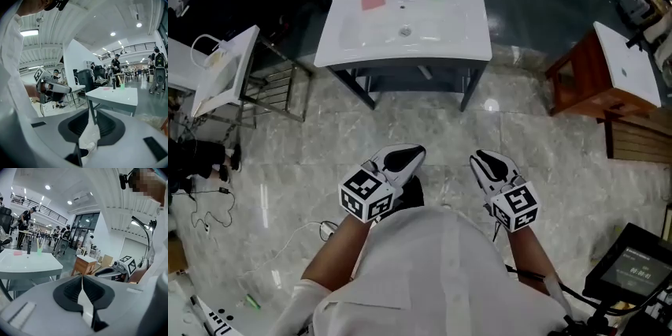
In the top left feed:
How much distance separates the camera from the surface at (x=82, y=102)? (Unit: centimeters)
Approximately 177.7 cm.
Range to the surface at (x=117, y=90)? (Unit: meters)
I'd say 0.643 m.
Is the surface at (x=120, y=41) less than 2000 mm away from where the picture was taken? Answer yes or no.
no
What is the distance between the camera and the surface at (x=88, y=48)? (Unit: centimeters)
The surface at (x=88, y=48) sits about 663.8 cm away.
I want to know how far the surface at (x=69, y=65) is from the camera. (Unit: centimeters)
195.6 cm.
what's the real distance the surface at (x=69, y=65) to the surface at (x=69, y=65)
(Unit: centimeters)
Roughly 1.4 cm in a straight line.
